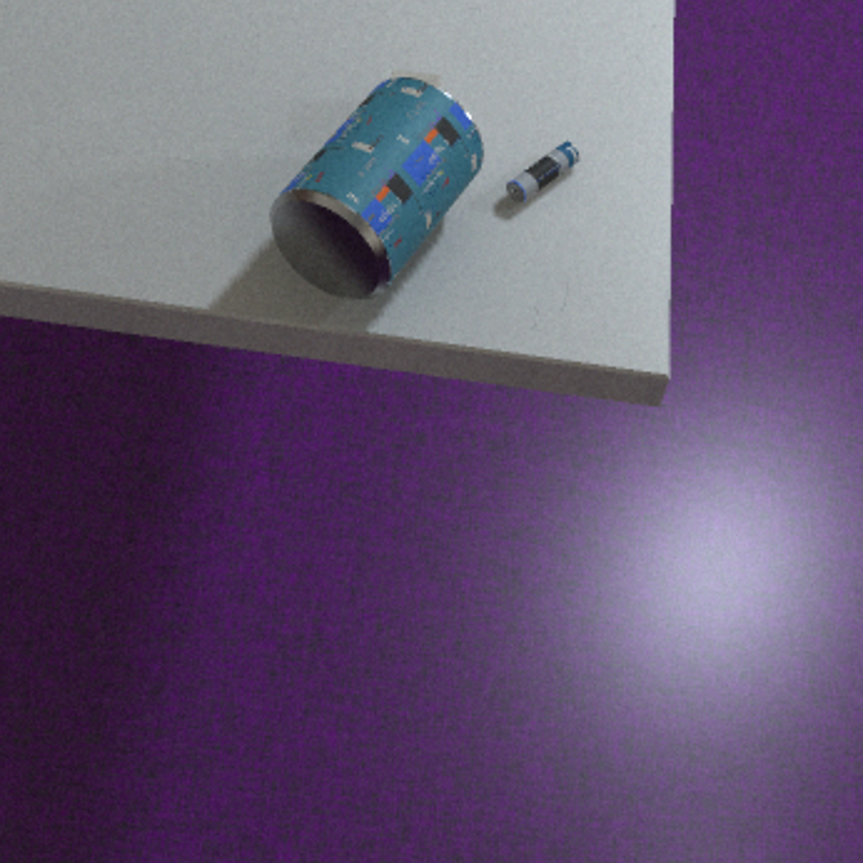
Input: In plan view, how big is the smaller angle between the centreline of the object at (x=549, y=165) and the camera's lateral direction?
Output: 46°.
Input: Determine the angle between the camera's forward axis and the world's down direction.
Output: 35°.
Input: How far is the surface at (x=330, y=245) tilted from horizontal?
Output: 90°.
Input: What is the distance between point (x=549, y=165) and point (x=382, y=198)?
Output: 6 inches.
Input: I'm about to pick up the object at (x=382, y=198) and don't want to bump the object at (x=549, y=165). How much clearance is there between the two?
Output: 1 inch.
